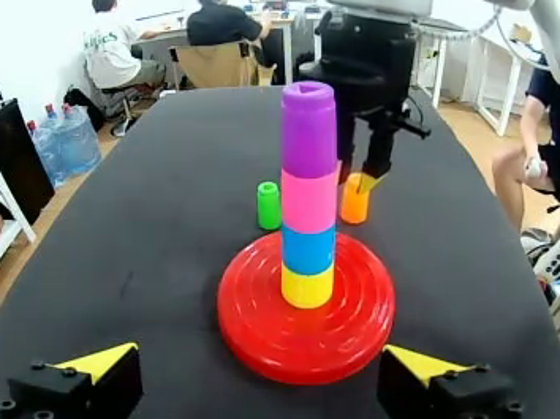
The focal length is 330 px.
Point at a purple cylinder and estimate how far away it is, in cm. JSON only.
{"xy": [309, 101], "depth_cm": 17.8}
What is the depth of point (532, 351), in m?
0.24
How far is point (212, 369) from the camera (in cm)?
27.1
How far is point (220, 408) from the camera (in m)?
0.24
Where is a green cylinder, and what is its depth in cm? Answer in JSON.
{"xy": [269, 204], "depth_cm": 38.2}
